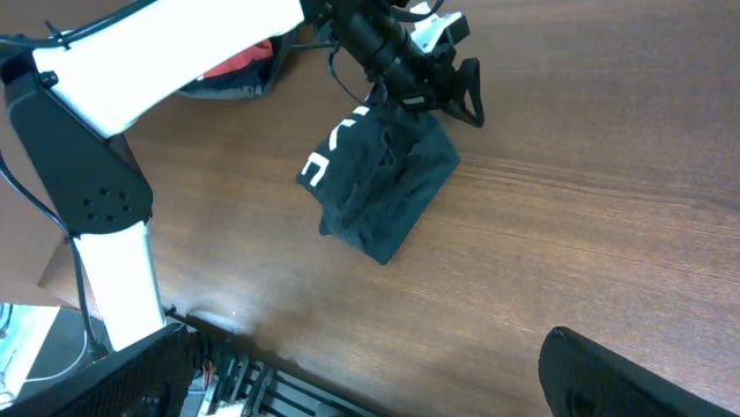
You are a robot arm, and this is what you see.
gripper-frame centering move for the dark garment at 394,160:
3.5 centimetres to the right / 8.4 centimetres down
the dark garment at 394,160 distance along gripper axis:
42.3 centimetres
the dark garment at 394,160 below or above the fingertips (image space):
above
